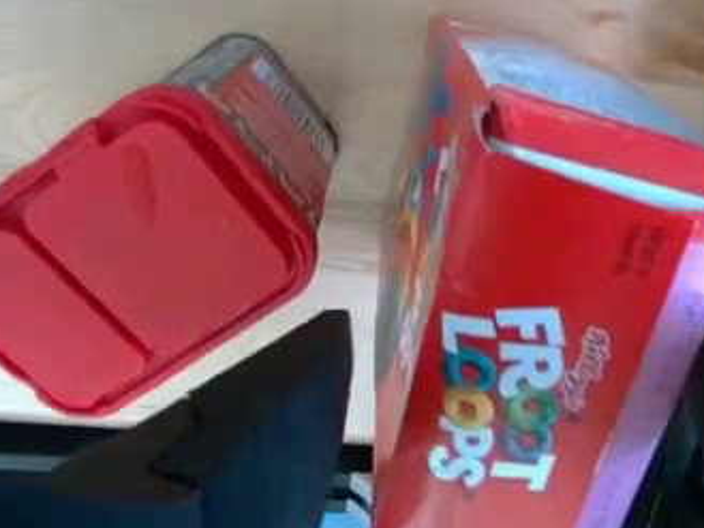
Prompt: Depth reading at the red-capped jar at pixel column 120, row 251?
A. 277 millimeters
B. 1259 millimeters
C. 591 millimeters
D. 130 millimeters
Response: D. 130 millimeters

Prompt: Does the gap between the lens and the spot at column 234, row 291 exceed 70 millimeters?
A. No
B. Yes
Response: B. Yes

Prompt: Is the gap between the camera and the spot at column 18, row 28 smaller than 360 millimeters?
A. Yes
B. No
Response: A. Yes

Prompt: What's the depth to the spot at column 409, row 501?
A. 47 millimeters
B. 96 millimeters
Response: B. 96 millimeters

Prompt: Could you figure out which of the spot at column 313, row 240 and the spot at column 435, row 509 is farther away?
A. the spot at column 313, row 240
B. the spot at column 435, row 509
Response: A. the spot at column 313, row 240

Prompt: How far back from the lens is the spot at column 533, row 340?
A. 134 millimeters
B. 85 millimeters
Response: B. 85 millimeters

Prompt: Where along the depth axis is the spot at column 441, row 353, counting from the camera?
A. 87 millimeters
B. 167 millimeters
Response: A. 87 millimeters

